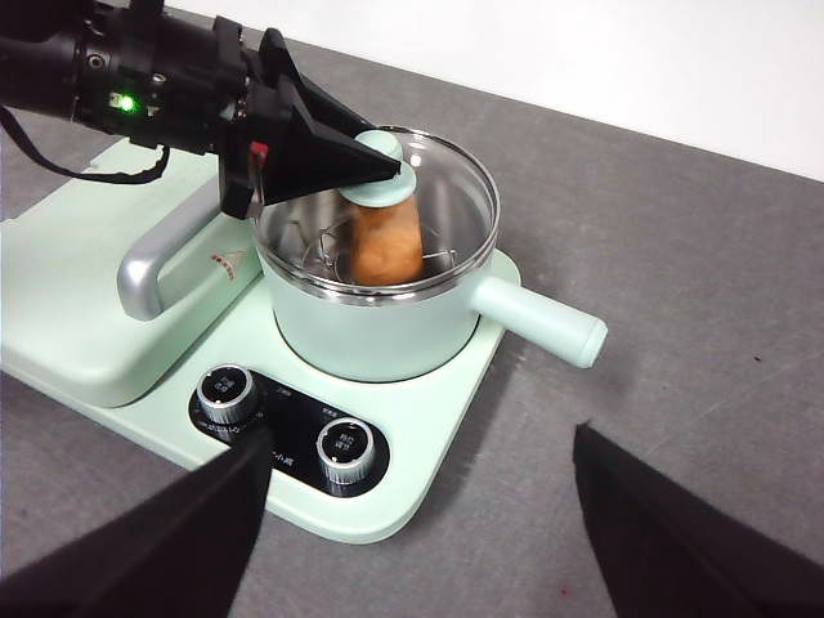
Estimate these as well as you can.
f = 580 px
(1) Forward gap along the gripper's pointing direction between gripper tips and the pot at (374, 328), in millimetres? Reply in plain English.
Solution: 209 millimeters in the pointing direction.
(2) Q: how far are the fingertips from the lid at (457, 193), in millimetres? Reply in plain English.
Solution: Something like 296 millimeters.
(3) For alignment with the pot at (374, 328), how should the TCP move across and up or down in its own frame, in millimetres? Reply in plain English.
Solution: The gripper should go 29 millimeters left and 63 millimeters down.
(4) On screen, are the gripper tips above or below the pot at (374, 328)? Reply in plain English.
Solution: The gripper tips appear below the pot at (374, 328) in the frame.
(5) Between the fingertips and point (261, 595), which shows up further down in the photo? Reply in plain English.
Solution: In the photo, point (261, 595) appears further down.
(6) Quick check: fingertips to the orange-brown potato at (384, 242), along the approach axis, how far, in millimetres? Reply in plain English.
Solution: The orange-brown potato at (384, 242): 247 millimeters.
